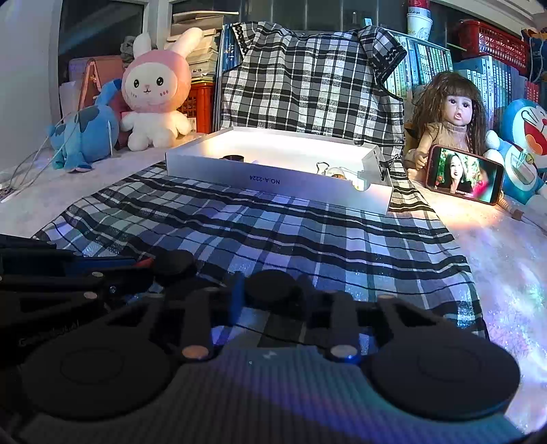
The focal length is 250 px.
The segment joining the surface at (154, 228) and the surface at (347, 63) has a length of 482 mm.
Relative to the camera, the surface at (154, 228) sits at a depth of 230 mm.
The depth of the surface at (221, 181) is 321 mm.
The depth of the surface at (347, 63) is 446 mm.
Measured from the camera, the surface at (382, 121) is 462 mm away.
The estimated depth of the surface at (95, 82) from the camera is 463 mm.
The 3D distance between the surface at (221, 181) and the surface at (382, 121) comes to 358 mm.
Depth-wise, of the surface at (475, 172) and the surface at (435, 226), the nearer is the surface at (435, 226).
